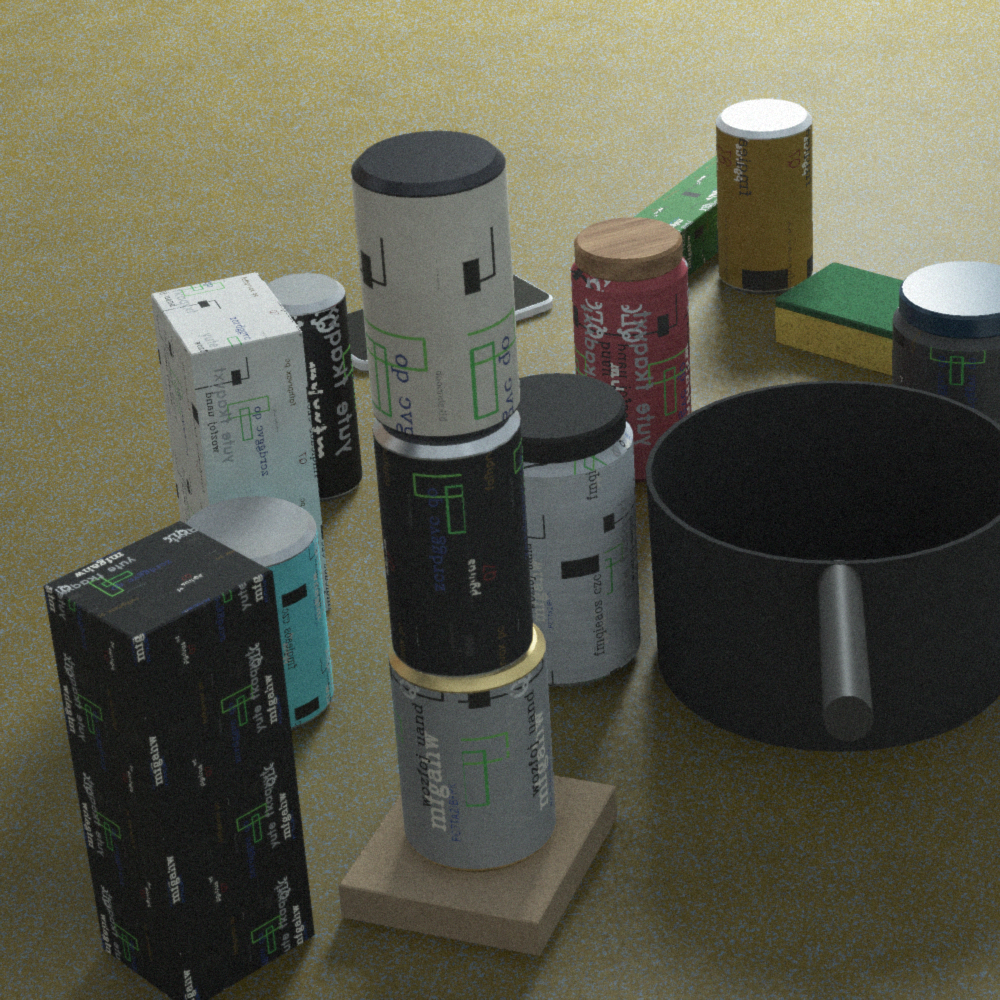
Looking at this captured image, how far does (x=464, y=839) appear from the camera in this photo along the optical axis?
4.172ft

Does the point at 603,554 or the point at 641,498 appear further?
the point at 641,498

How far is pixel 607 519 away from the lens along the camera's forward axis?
55.53 inches

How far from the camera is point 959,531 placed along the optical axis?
1502mm

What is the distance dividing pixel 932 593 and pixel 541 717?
22.3cm

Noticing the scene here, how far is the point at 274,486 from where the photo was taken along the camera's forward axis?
1.49 metres

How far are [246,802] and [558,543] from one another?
26.3 centimetres

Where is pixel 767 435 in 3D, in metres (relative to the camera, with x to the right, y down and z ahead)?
(0.151, -0.036, 1.512)

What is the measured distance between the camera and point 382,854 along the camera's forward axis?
4.272 feet

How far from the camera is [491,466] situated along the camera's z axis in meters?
1.18

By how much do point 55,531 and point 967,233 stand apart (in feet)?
2.34

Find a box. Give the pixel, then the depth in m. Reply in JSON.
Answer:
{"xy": [183, 759], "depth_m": 1.183}

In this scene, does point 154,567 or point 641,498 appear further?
point 641,498

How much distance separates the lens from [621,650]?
1455 mm

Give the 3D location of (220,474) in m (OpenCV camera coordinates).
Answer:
(-0.153, -0.014, 1.475)

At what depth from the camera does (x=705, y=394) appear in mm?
1748

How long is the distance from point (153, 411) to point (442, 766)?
586mm

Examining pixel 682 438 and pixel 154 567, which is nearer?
pixel 154 567
